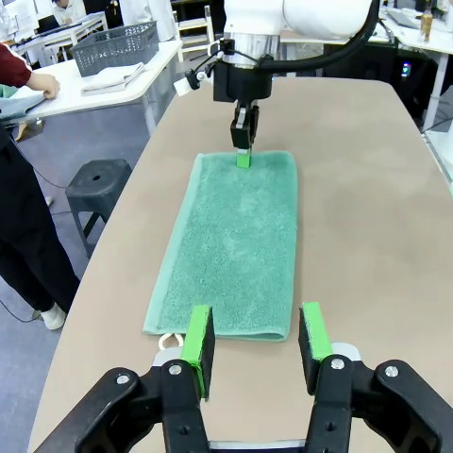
the mint-green towel at (229,260) width estimate:
18.5 centimetres.
deeper object, the grey stool at (94,189) vs the mint-green towel at (229,260):
The grey stool.
line length the grey stool at (94,189) to the mint-green towel at (229,260):
110.4 centimetres.
lens-to-basket at (124,46) distance:
103.1 centimetres.
